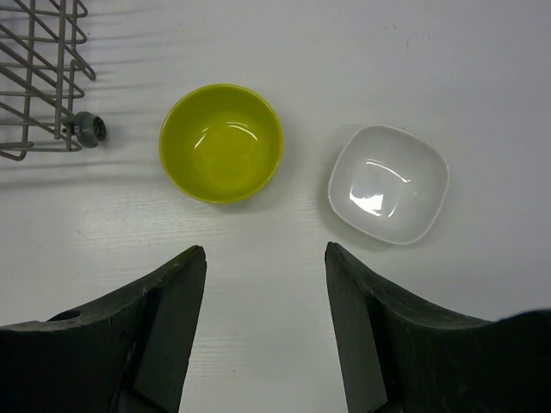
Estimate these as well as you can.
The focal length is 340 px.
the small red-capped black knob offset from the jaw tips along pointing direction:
No small red-capped black knob in view.
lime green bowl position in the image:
(221, 143)
